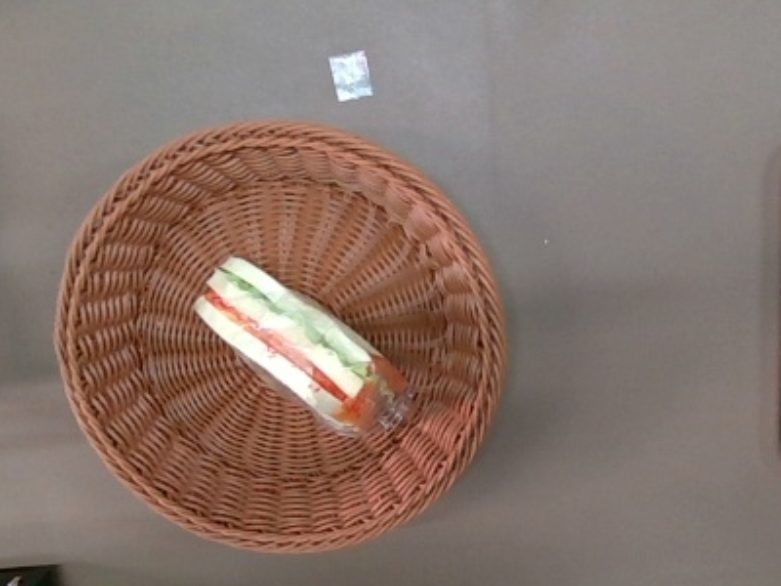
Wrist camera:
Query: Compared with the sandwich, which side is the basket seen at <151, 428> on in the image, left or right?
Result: left
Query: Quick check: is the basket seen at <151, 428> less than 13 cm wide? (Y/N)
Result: N
